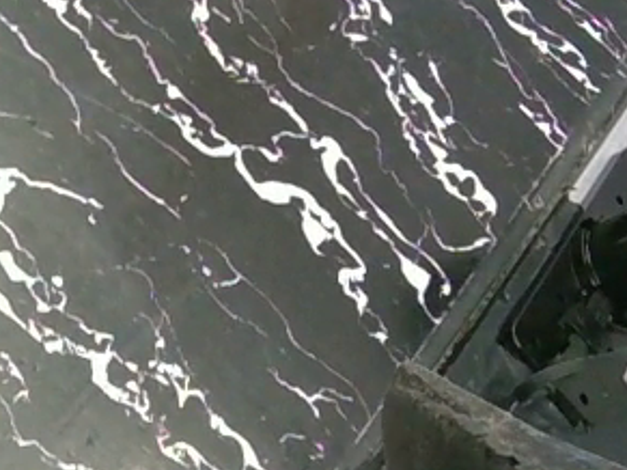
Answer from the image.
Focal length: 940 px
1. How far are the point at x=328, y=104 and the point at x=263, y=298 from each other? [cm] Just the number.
13
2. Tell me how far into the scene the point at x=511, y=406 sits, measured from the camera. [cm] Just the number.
50
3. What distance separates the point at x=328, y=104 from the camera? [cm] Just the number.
51
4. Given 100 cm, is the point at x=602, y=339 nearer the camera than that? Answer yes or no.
Yes
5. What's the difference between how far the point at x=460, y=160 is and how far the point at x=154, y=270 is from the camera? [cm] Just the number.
15
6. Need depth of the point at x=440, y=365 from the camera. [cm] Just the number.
48
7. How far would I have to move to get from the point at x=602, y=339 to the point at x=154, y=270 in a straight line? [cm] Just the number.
26
